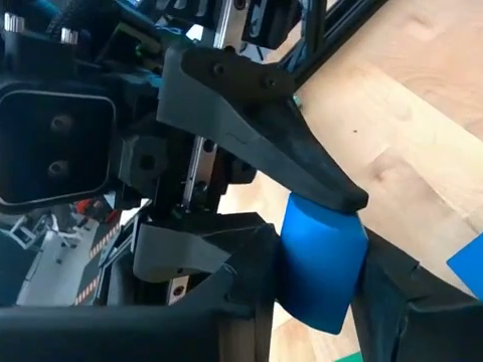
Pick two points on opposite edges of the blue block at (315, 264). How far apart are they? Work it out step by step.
Physical span ~ 3.1 cm
Edges: (300, 320), (331, 210)
Apparent span = sqrt((331 - 300)**2 + (320 - 210)**2) = 114 px
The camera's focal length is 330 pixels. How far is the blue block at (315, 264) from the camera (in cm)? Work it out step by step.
Depth = focal length * physical span / apparent span = 330 * 3.1 / 114 = 9.0 cm
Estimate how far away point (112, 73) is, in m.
0.138
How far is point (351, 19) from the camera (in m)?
0.414
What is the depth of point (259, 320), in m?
0.061
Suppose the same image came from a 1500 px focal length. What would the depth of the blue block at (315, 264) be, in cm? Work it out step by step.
Depth = focal length * physical span / apparent span = 1500 * 3.1 / 114 = 40.8 cm
